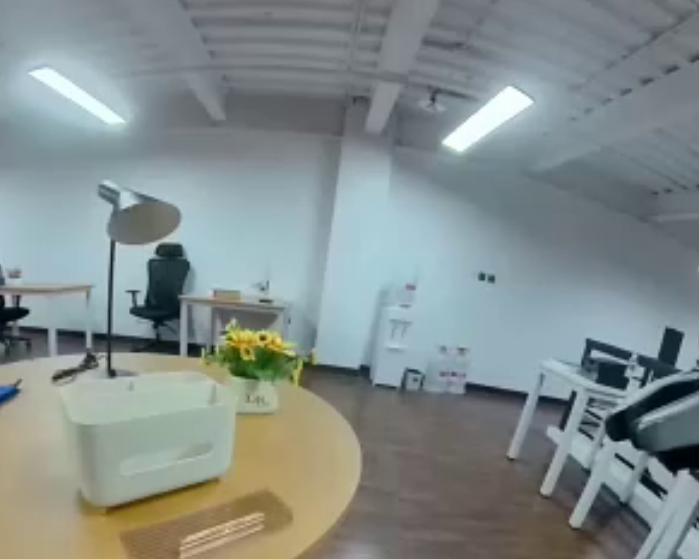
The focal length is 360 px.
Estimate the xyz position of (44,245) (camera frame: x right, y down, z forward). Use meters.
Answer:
(-4.046, -0.737, 4.072)

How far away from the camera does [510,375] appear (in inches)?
185.00

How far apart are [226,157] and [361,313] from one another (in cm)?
259.3

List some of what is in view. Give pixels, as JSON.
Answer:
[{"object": "box", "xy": [147, 437]}]

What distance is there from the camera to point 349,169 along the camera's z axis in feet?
15.06

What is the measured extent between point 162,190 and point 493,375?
4919 millimetres

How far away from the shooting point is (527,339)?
187.28 inches

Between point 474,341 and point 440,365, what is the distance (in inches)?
23.13

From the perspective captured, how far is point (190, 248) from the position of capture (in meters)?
4.43

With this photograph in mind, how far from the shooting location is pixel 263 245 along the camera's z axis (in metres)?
4.56

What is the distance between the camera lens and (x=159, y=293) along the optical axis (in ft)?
13.67

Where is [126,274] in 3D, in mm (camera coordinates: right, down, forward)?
(-2837, -201, 4253)

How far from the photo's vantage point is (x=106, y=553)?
0.855 ft

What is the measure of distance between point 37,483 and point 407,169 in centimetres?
484.6

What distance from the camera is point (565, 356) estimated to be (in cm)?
482.9
